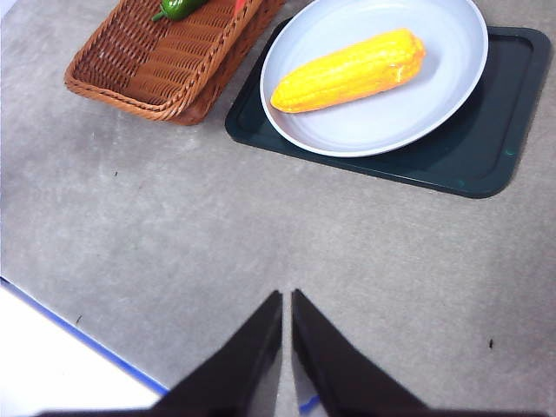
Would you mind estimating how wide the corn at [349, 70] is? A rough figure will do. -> ~4 centimetres
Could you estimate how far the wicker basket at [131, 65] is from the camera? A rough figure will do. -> ~51 centimetres
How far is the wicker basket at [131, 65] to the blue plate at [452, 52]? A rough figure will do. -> ~39 centimetres
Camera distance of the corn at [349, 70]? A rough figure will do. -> ~33 centimetres
